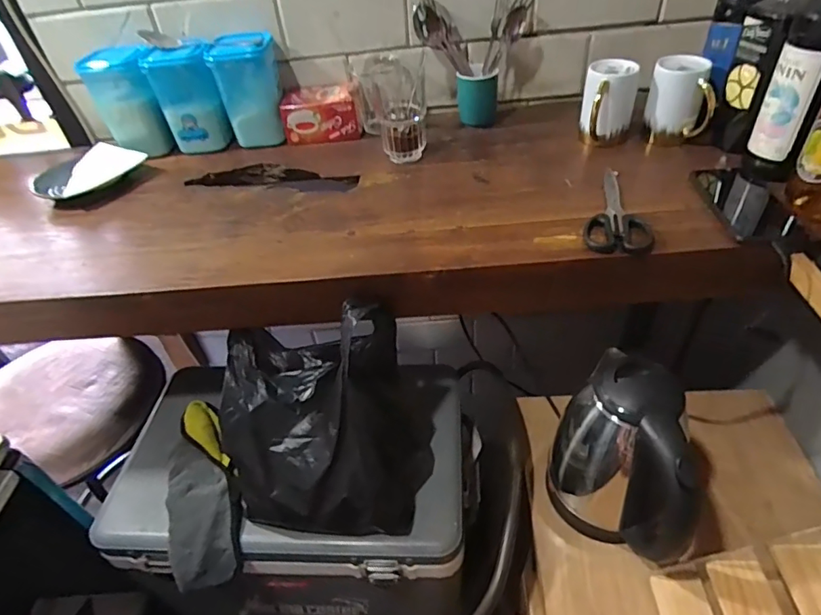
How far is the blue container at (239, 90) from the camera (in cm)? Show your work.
Edge pixels: (236, 33), (254, 147)
Physical size parallel to the image plane: about 18.6 cm
Size in the image = sqrt((254 - 236)^2 + (147 - 33)^2) = 115 px
Focal length: about 510 px
Depth = focal length * physical size / size in the image = 510 * 18.6 / 115 = 82.5 cm
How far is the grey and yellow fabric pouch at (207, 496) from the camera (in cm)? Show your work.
Edge pixels: (194, 400), (206, 588)
Physical size parallel to the image plane: about 26.4 cm
Size in the image = sqrt((206 - 194)^2 + (588 - 400)^2) = 188 px
Depth = focal length * physical size / size in the image = 510 * 26.4 / 188 = 71.6 cm
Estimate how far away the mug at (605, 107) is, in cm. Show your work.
Edge pixels: (615, 58), (602, 145)
Physical size parallel to the image plane: about 12.7 cm
Size in the image = sqrt((615 - 602)^2 + (145 - 58)^2) = 88 px
Depth = focal length * physical size / size in the image = 510 * 12.7 / 88 = 73.6 cm
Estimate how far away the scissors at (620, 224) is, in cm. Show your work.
Edge pixels: (611, 169), (611, 253)
Physical size parallel to the image plane: about 10.3 cm
Size in the image = 253 - 169 = 84 px
Depth = focal length * physical size / size in the image = 510 * 10.3 / 84 = 62.5 cm
